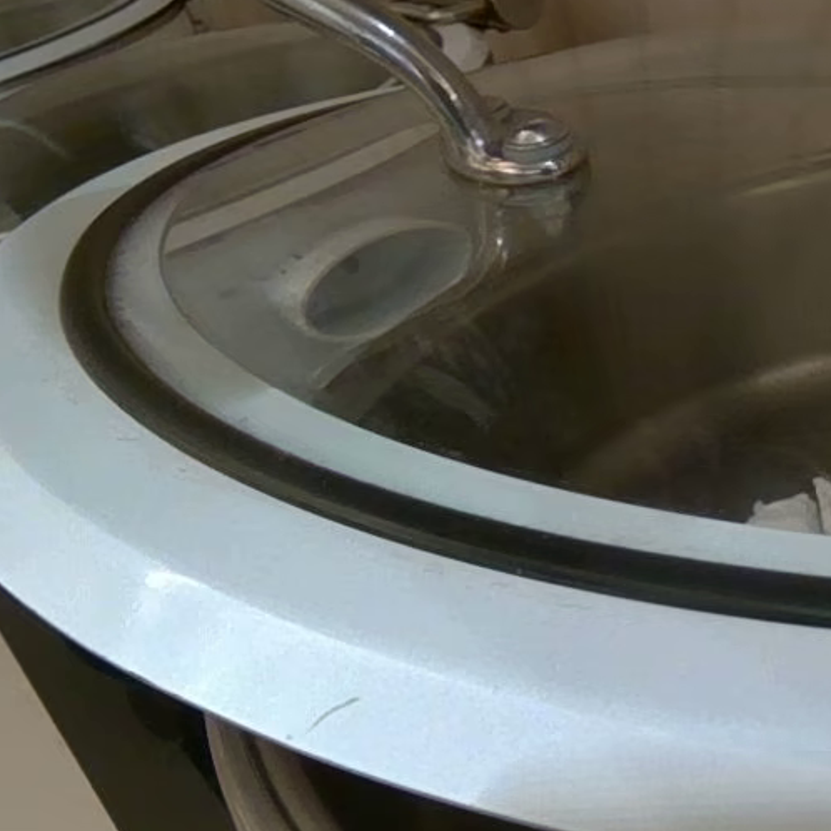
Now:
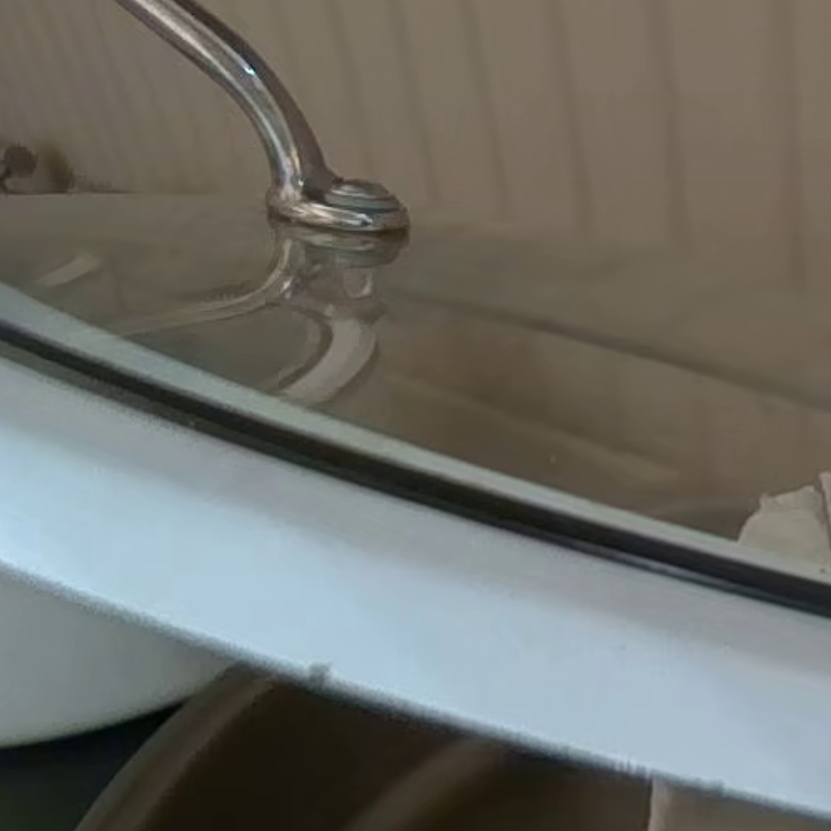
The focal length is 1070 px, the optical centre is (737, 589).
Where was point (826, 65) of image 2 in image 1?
out of view
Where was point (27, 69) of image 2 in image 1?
out of view
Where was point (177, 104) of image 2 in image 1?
out of view
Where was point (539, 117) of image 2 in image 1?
out of view
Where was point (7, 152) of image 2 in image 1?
out of view
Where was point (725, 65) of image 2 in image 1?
out of view
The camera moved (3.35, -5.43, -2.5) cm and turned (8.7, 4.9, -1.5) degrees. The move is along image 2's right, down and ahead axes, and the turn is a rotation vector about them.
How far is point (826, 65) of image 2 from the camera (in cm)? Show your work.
In image 1: out of view, so can't triangulate
Depth: about 40.5 cm
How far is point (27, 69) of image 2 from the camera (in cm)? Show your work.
In image 1: out of view, so can't triangulate
Depth: about 102.3 cm
